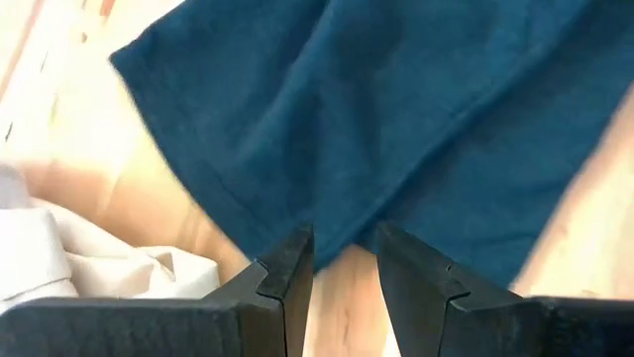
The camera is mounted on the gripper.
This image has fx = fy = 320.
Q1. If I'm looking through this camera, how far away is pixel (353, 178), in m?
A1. The camera is 0.182m from pixel (353, 178).

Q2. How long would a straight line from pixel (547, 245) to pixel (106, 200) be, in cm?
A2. Just about 25.4cm.

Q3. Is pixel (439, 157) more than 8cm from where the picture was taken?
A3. Yes.

